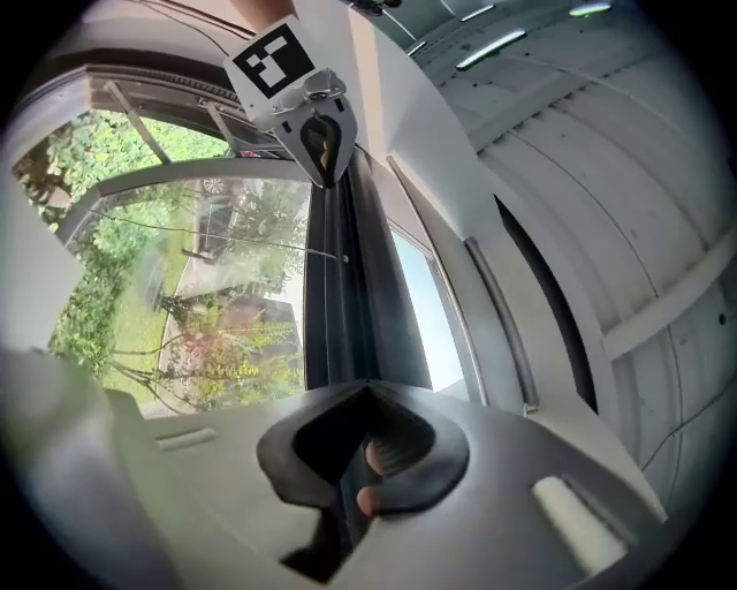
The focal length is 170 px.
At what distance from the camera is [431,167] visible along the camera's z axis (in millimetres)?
425

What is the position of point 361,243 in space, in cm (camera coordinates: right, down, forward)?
(-0.6, -5.7, 18.5)

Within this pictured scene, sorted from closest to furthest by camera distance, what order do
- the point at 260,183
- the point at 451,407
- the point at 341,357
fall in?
the point at 451,407, the point at 341,357, the point at 260,183

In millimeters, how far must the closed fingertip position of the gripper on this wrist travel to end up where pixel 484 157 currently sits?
1818

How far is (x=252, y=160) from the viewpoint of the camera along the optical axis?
12.00 inches

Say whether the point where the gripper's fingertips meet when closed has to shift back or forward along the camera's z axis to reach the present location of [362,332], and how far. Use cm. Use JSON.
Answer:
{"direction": "forward", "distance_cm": 4.1}

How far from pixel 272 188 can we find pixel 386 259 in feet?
1.173

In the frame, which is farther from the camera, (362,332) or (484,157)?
(484,157)

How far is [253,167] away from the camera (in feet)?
1.037

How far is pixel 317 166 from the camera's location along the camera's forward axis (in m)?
0.183

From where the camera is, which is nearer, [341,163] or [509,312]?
[341,163]

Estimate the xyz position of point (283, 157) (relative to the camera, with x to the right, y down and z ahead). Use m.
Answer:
(-0.196, -0.329, 0.325)

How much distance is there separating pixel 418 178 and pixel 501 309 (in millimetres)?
561

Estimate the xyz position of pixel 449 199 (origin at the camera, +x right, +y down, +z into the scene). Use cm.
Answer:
(29.2, -34.1, 53.5)

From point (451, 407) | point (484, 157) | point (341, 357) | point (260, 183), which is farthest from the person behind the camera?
point (484, 157)

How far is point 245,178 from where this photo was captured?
325mm

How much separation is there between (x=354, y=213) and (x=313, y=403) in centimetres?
21.3

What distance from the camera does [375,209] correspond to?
0.221m

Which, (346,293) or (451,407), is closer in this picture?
(451,407)

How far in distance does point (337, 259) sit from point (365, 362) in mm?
103

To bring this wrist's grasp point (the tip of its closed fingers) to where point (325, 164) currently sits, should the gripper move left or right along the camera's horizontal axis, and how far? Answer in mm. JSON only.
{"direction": "left", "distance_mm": 47}

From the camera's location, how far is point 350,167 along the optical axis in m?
0.281

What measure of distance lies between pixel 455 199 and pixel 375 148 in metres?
0.341

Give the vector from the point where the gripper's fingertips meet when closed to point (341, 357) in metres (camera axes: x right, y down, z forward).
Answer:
(-0.014, -0.002, 0.034)

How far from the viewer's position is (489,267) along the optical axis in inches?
26.01

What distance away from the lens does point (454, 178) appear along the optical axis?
0.458 metres

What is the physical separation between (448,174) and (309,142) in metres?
0.471
